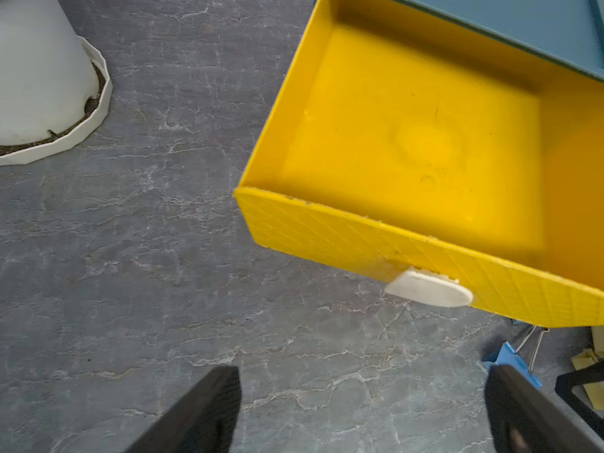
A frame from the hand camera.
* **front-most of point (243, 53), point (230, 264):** Point (230, 264).
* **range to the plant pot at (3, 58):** 291 millimetres.
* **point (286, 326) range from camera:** 302 millimetres.
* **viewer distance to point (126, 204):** 339 millimetres.
